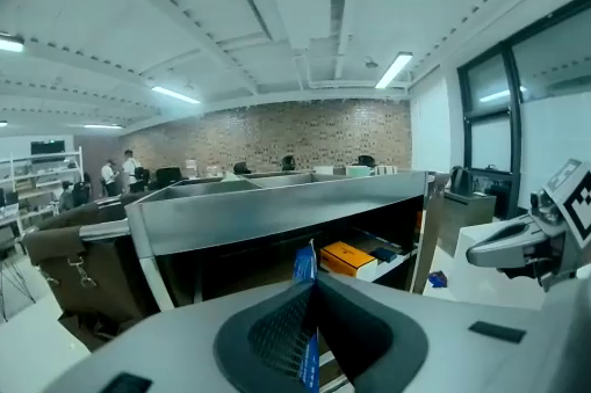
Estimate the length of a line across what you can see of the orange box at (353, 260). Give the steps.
Physical span ≈ 16.6 cm
Edge pixels: (321, 252), (376, 267)
Span in pixels = √((376 - 321)² + (267 - 252)²) = 57 px
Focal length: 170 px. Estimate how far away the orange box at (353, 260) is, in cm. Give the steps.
Distance from the camera = focal length × physical span / span in pixels = 170 × 16.6 / 57 = 49.5 cm
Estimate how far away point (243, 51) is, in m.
2.122
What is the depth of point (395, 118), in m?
3.505
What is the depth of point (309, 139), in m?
3.552
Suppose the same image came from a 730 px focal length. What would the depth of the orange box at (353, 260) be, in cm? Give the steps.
Distance from the camera = focal length × physical span / span in pixels = 730 × 16.6 / 57 = 212.6 cm
